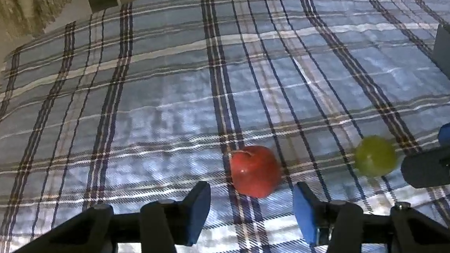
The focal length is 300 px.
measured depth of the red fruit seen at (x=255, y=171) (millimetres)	166
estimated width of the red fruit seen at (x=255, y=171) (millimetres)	30
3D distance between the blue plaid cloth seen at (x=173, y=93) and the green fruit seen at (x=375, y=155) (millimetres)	176
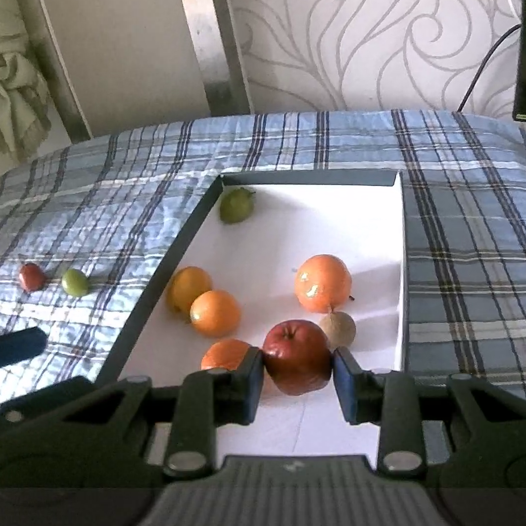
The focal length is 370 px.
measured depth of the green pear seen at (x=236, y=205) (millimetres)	338
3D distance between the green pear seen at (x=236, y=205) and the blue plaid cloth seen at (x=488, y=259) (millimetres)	229
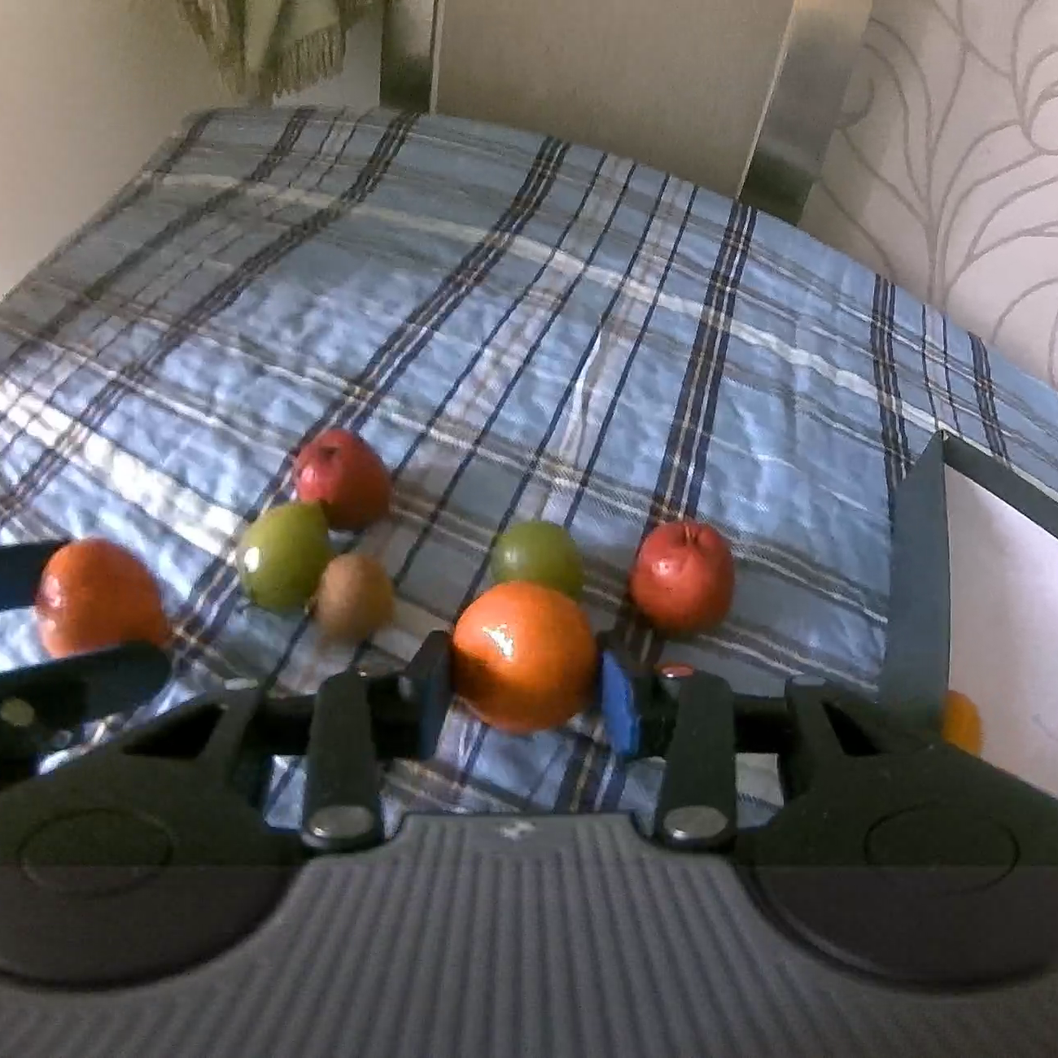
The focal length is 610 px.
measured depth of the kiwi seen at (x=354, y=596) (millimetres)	158
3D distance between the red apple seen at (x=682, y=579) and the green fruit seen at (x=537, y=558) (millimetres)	41
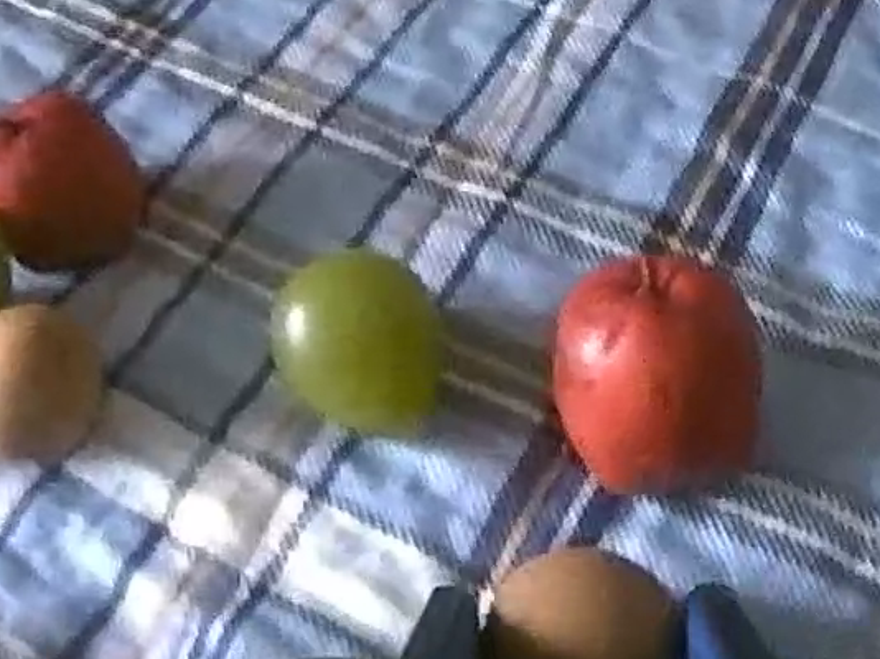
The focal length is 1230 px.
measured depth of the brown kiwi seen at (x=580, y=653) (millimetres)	135
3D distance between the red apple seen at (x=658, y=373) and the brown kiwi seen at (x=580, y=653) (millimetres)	45
